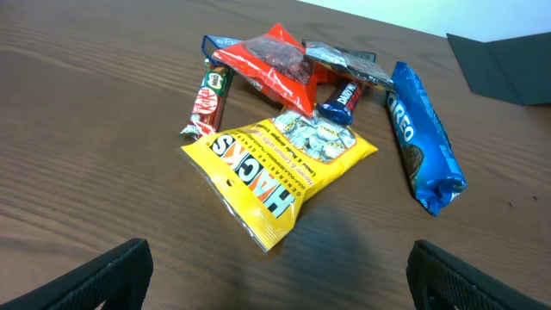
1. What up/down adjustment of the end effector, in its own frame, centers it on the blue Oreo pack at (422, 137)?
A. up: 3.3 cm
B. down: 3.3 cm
B.
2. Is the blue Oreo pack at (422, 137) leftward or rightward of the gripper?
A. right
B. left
A.
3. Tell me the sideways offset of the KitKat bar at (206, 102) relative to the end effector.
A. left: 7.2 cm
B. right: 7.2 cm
A.
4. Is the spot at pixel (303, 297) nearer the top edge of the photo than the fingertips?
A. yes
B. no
B.
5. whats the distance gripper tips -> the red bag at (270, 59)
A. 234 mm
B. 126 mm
A.
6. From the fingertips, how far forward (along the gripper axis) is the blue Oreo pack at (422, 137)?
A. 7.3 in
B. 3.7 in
A.
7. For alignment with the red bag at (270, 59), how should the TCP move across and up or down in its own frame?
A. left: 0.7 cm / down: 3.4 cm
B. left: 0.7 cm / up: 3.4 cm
B.
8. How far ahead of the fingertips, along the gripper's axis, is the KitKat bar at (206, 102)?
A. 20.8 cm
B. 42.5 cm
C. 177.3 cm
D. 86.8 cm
A.
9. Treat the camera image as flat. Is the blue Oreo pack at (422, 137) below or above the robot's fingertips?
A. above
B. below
A.
